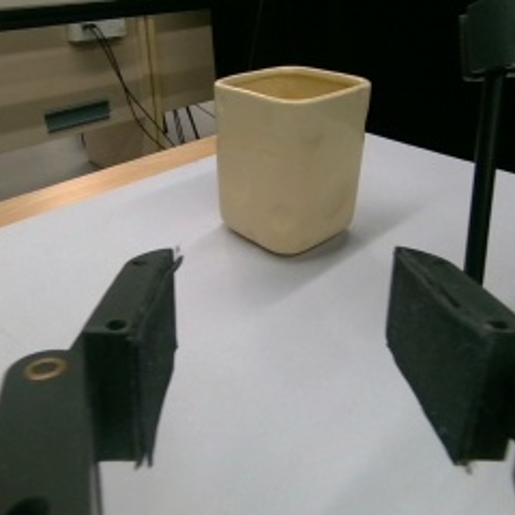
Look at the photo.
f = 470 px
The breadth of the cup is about 96 mm.
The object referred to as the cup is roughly 137 mm long.
